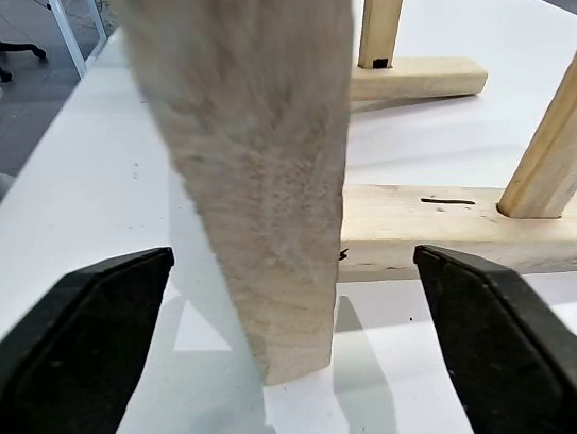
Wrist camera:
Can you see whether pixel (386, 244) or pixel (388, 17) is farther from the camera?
Pixel (388, 17)
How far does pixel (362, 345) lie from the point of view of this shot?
12.7cm
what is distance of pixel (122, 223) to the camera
17.5cm
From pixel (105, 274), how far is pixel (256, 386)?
7.4cm
